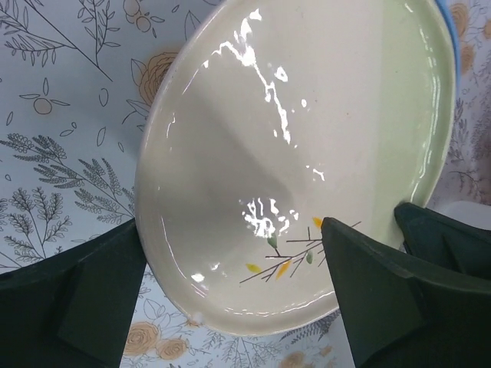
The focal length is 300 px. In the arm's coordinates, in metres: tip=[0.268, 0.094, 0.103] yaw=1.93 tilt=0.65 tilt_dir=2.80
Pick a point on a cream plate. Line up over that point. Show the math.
Cream plate: at (299, 113)
Going straight down, the gripper lands at: (236, 223)
Gap right in the picture ≈ 0.034 m
Gap up in the picture ≈ 0.051 m
Picture right, in the arm's axes = (cos(yaw), sin(yaw)) = (cos(1.93), sin(1.93)) = (-0.352, 0.936)
Picture up, in the arm's axes = (-sin(yaw), cos(yaw)) = (-0.936, -0.352)
Move = gap right × picture right + gap up × picture up = 0.034 × (-0.352, 0.936) + 0.051 × (-0.936, -0.352) = (-0.060, 0.014) m
Goal = tip + move = (0.268, 0.094) + (-0.060, 0.014) = (0.208, 0.108) m
Length of the move = √((-0.060)² + 0.014²) = 0.062 m
Lined up already (within 0.02 m)? 0.062 ≥ 0.02, so no
